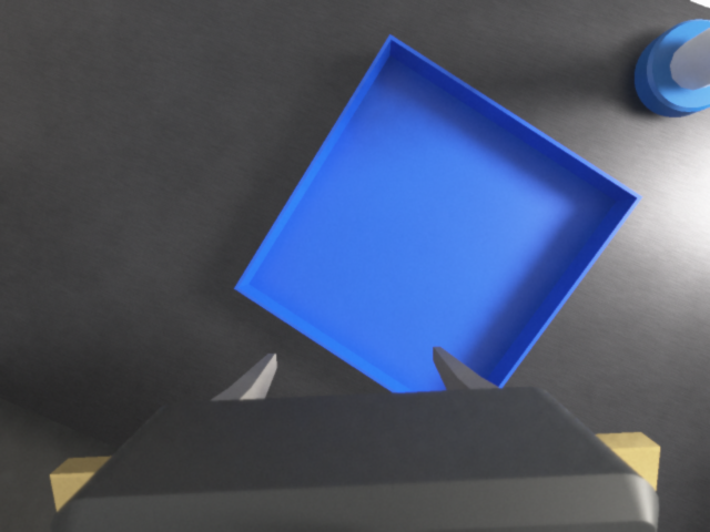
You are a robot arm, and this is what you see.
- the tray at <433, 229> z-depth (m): 0.388
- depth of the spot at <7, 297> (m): 0.432
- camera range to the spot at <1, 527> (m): 0.416
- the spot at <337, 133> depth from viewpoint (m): 0.372
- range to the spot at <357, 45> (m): 0.380
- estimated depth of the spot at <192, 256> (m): 0.412
